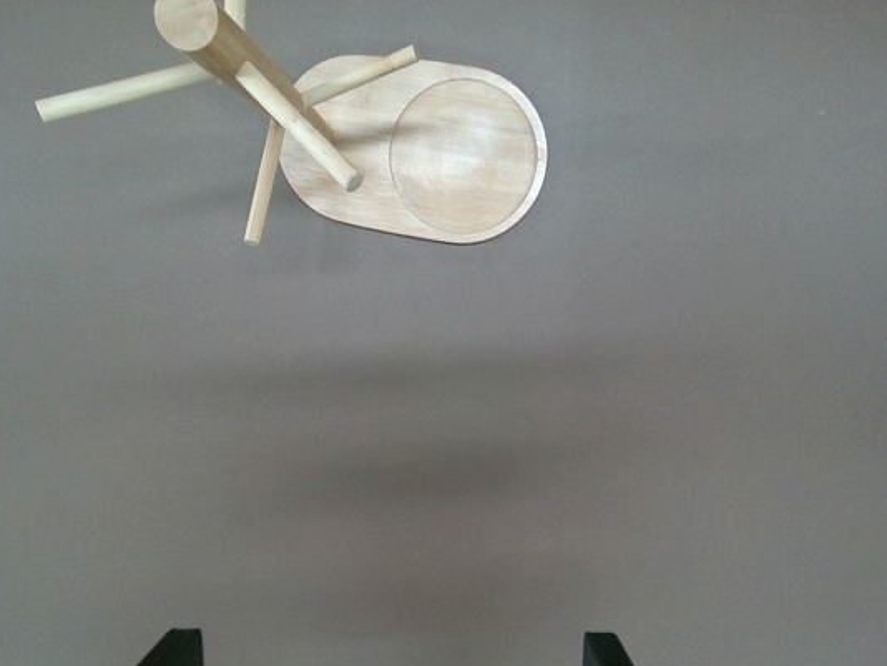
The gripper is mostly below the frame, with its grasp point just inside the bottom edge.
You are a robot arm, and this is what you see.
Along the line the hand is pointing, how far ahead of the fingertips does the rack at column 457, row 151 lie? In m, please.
0.373 m.
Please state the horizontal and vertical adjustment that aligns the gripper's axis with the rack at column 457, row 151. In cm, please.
2.6 cm right / 23.0 cm up.
